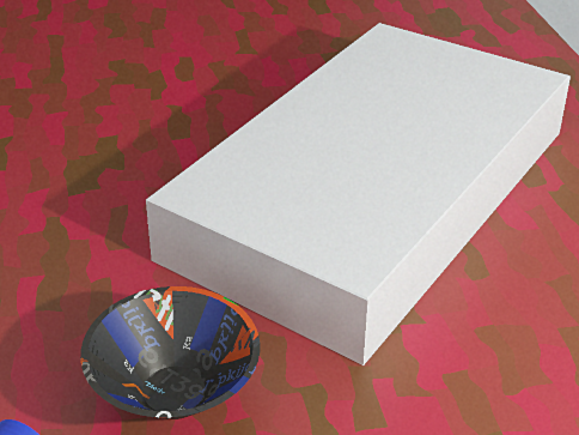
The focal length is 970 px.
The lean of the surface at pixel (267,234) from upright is 90°.
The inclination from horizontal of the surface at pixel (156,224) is 90°.
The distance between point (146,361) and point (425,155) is 19 centimeters.
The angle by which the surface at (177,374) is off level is 0°.
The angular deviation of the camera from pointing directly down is 52°.
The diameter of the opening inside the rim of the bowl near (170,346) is 7 centimeters.
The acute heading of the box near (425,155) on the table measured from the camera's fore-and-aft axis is 33°.
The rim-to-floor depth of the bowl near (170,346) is 3 centimeters.
